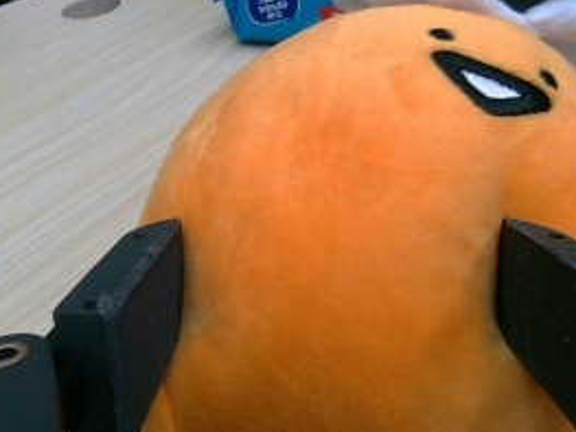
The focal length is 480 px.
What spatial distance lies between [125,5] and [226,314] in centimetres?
39.6

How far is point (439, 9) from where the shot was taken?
10.3 cm

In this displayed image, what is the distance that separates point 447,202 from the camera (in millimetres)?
85

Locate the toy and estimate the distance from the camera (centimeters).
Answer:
(382, 229), 8.4 centimeters

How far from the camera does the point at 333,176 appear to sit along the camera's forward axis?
87mm

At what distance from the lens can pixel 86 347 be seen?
6.4 centimetres

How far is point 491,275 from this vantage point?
0.287 ft

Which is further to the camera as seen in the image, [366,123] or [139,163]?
[139,163]

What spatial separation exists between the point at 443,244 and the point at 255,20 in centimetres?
26.8

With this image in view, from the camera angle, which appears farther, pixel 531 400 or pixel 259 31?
pixel 259 31

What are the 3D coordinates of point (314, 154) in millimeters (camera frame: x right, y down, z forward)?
(5, -11, 89)

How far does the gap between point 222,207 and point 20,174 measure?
0.658 feet

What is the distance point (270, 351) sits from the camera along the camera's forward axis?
3.32 inches

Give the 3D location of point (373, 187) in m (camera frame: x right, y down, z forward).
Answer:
(0.015, -0.005, 0.086)

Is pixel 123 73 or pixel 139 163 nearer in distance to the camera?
pixel 139 163

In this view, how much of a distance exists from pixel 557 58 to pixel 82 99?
10.75 inches

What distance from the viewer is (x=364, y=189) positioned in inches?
3.38

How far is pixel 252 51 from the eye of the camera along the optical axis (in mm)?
324
